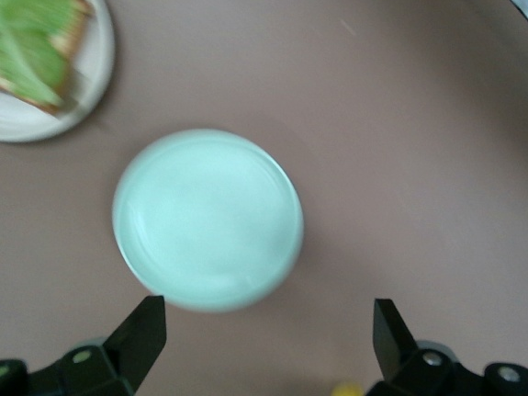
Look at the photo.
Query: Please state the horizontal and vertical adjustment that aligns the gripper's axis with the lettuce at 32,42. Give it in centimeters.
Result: The planar move that aligns the end effector with the lettuce at 32,42 is 23 centimeters left and 16 centimeters up.
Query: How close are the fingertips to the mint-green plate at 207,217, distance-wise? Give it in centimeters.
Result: The gap between the jaw tips and the mint-green plate at 207,217 is about 26 centimeters.
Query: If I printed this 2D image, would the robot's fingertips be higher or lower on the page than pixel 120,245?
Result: In the 2D image, the robot's fingertips appear lower than pixel 120,245.
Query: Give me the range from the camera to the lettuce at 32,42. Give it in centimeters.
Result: In this image, the depth of the lettuce at 32,42 is roughly 32 centimeters.
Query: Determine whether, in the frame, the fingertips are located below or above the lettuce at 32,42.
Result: The fingertips appear below the lettuce at 32,42 in the frame.
